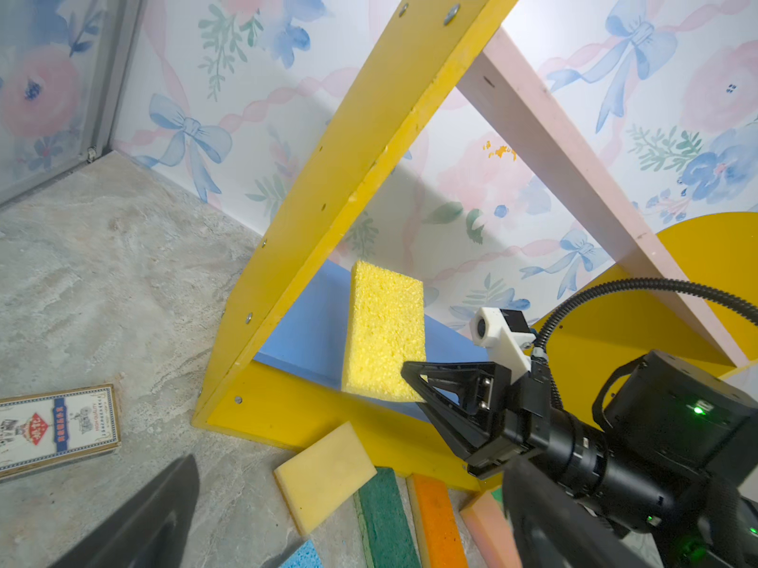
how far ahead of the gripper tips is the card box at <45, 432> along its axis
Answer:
12.6 cm
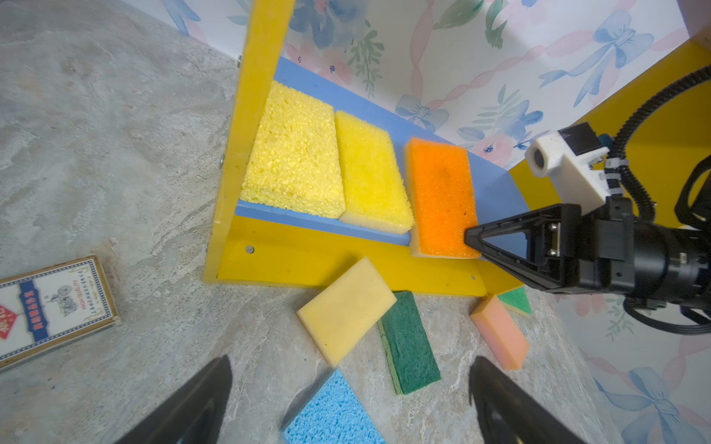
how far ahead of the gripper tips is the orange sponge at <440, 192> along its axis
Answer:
18.2 cm
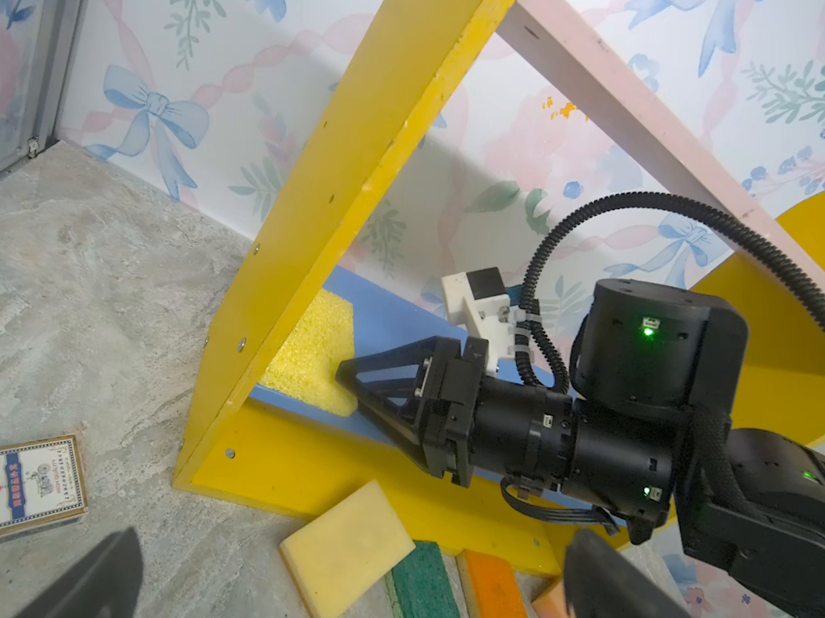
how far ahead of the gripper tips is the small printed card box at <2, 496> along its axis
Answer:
14.9 cm
